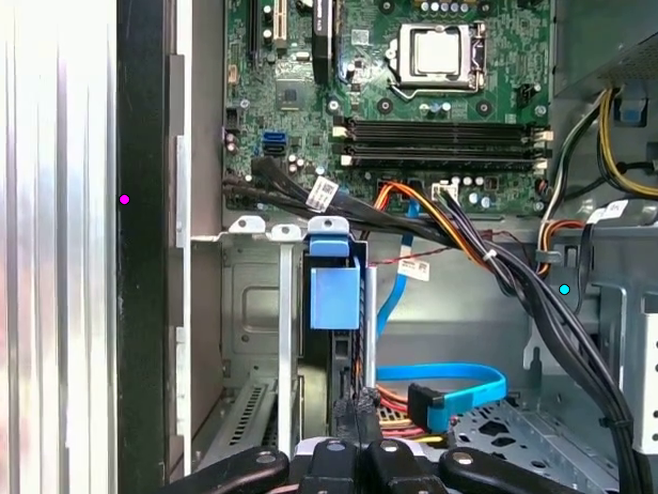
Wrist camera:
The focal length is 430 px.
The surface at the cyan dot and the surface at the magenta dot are 26.3 centimeters apart.
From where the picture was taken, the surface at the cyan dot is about 27.5 centimeters away.
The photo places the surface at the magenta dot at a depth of 16.0 centimeters.
